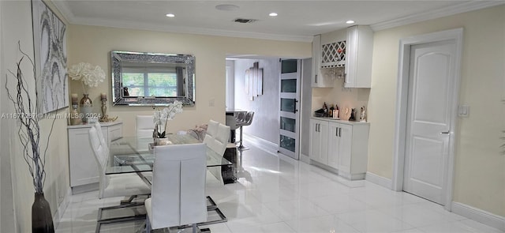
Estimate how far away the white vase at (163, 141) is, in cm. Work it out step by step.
Edge pixels: (154, 142), (172, 142)
Real size ≈ 17.9 cm
Size in pixels = 172 − 154 = 18 px
Focal length ≈ 330 px
Depth = focal length × real size ÷ size in pixels = 330 × 17.9 ÷ 18 = 328.2 cm
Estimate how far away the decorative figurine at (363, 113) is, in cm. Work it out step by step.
Edge pixels: (363, 106), (363, 121)
Real size ≈ 23.6 cm
Size in pixels = 121 − 106 = 15 px
Depth = focal length × real size ÷ size in pixels = 330 × 23.6 ÷ 15 = 519.2 cm
